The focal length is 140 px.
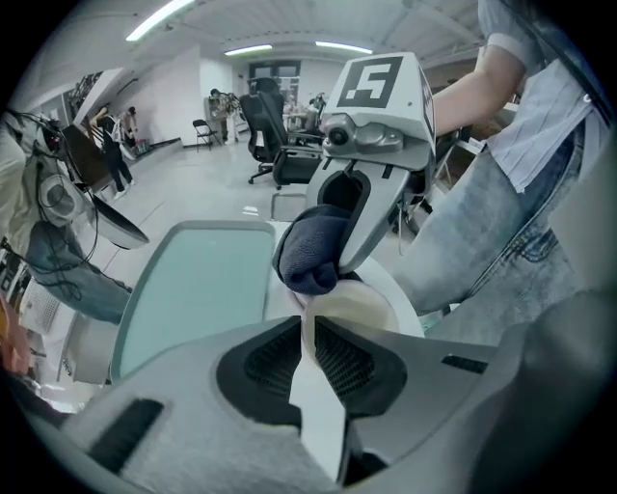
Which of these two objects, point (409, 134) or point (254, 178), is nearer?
point (409, 134)

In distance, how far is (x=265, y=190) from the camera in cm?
159.7

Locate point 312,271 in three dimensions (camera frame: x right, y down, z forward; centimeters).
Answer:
(0.3, 1.8, 10.4)

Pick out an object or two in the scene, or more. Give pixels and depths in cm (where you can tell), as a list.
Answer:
- mug [356,304]
- dark blue cloth [309,253]: 10.6 cm

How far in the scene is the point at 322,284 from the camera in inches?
4.16

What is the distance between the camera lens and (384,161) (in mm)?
97

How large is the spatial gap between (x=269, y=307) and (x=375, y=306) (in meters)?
0.134

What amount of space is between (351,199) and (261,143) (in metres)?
1.565

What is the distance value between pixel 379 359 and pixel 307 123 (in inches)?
119.30

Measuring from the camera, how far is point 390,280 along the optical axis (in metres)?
0.229

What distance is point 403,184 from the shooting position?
0.089m

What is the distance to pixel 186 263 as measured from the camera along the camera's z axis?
0.209 m

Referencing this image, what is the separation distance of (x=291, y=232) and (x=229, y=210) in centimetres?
148.2

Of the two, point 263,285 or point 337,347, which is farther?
point 263,285

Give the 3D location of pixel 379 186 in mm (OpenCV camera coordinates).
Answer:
(54, -46, 100)

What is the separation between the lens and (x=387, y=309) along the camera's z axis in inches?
4.65

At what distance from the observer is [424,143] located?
7.7cm

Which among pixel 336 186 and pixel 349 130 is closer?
pixel 349 130
